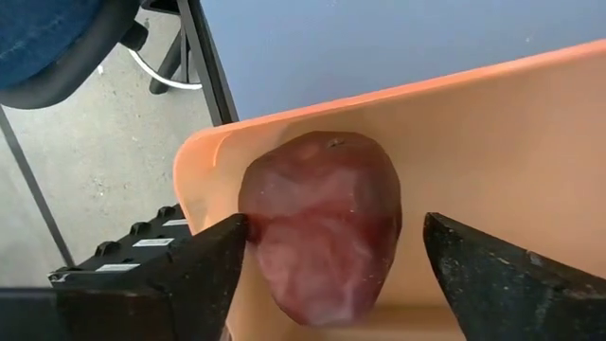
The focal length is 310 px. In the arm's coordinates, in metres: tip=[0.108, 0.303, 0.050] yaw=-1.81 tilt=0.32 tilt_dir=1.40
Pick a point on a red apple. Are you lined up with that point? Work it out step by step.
Red apple: pixel (322, 236)
Spot straight below the gripper: (334, 223)
Error right in the image ≈ 0.001 m
Error up in the image ≈ 0.006 m (as if seen from straight overhead; perspective puts the point's pixel below the landing spot)
Image right, in the arm's axes = (cos(yaw), sin(yaw)) = (cos(-1.81), sin(-1.81)) = (-0.237, -0.972)
Image up, in the arm's axes = (-sin(yaw), cos(yaw)) = (0.972, -0.237)
Move = error right · image right + error up · image up = 0.001 · (-0.237, -0.972) + 0.006 · (0.972, -0.237) = (0.006, -0.002) m
New position = tip + move = (0.108, 0.303) + (0.006, -0.002) = (0.114, 0.301) m
Length of the move = √(0.006² + (-0.002)²) = 0.006 m
Lined up (within 0.02 m)? 0.006 < 0.02, so yes
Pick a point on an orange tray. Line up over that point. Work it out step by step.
Orange tray: pixel (492, 142)
Spot straight below the gripper: (334, 223)
Error right in the image ≈ 0.059 m
Error up in the image ≈ 0.021 m
Image right, in the arm's axes = (cos(yaw), sin(yaw)) = (cos(-1.81), sin(-1.81)) = (-0.237, -0.972)
Image up, in the arm's axes = (-sin(yaw), cos(yaw)) = (0.972, -0.237)
Move = error right · image right + error up · image up = 0.059 · (-0.237, -0.972) + 0.021 · (0.972, -0.237) = (0.006, -0.062) m
New position = tip + move = (0.108, 0.303) + (0.006, -0.062) = (0.114, 0.241) m
Length of the move = √(0.006² + (-0.062)²) = 0.062 m
Lined up already (within 0.02 m)? 0.062 ≥ 0.02, so no
